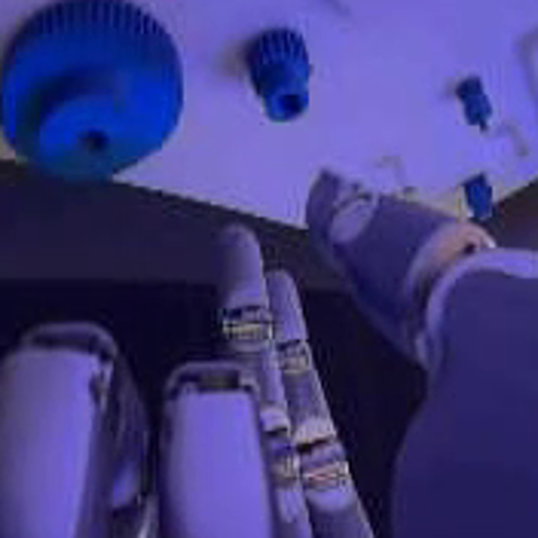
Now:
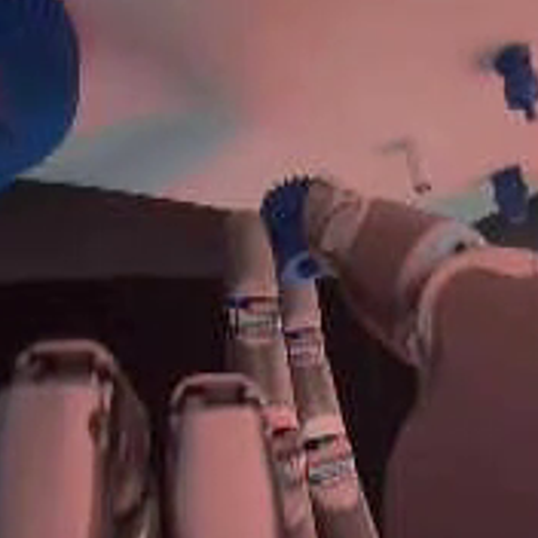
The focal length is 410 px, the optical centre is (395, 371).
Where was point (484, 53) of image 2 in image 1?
[447, 84]
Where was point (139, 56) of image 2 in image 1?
[214, 88]
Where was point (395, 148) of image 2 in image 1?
[385, 161]
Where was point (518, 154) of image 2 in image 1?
[482, 163]
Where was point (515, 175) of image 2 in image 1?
[481, 182]
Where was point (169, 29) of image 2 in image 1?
[238, 70]
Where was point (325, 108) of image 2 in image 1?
[335, 130]
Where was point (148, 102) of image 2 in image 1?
[213, 122]
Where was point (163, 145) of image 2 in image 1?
[217, 156]
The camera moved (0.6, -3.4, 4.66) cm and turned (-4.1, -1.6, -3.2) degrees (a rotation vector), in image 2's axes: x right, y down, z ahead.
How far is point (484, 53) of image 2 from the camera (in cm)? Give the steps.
Match in image 1: (447, 84)
Lens distortion: too large to triangulate
Estimated depth: about 12.4 cm
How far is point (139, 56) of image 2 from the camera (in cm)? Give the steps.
Match in image 1: (214, 88)
Lens distortion: too large to triangulate
Estimated depth: about 8.1 cm
